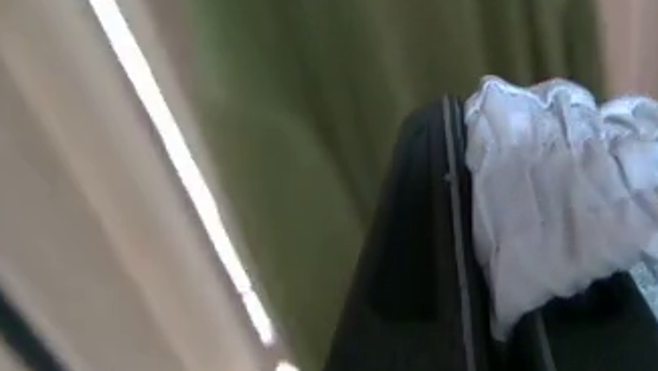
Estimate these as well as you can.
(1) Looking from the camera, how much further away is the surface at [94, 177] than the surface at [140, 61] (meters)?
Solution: approximately 0.109 m
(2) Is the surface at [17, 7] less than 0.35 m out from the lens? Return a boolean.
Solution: false
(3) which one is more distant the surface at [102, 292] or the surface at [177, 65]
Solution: the surface at [102, 292]
